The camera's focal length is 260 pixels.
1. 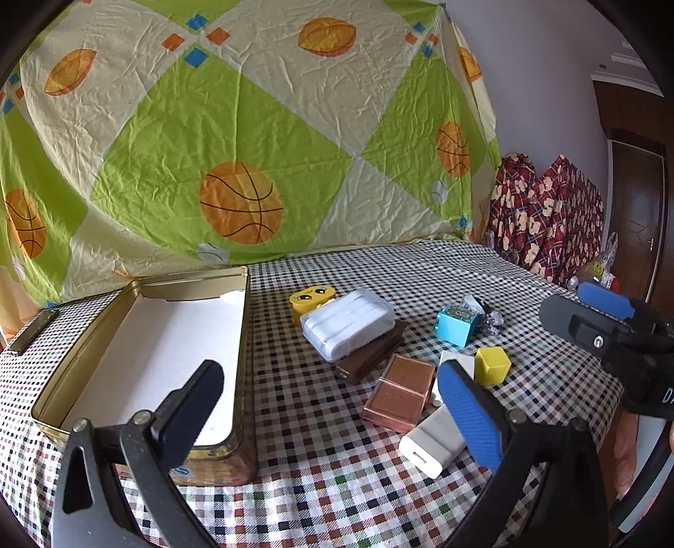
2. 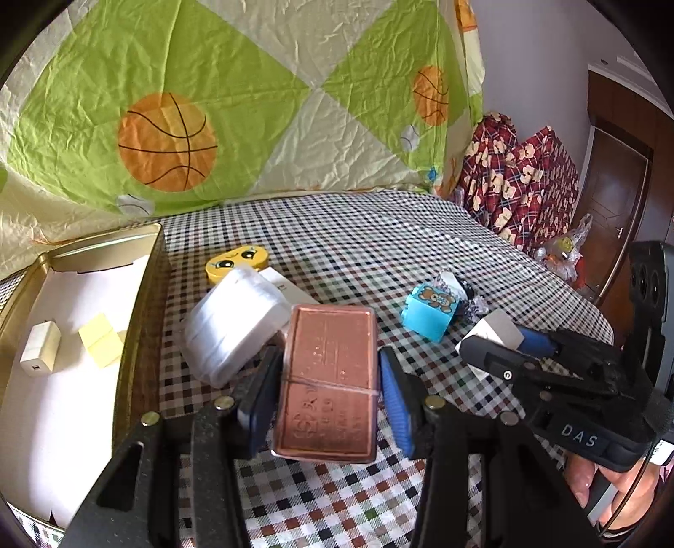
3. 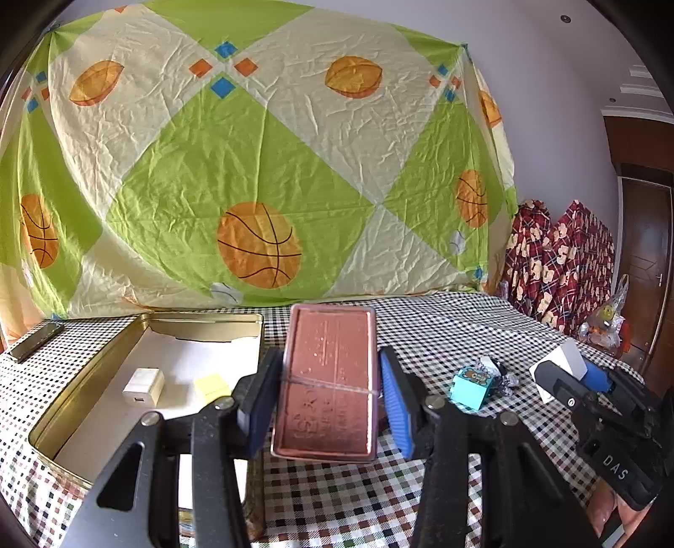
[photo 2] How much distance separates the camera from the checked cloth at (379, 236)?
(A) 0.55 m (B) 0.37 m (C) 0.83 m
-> (B)
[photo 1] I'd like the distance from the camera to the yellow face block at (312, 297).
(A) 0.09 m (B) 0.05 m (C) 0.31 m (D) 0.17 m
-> (C)
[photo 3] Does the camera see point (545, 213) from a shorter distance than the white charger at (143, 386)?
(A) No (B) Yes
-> (A)
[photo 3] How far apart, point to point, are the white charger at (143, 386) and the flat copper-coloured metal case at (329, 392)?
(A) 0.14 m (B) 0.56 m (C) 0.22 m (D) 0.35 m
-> (C)
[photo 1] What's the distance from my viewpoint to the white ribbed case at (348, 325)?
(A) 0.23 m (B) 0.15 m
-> (A)
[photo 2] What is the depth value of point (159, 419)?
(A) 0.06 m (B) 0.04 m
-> (A)
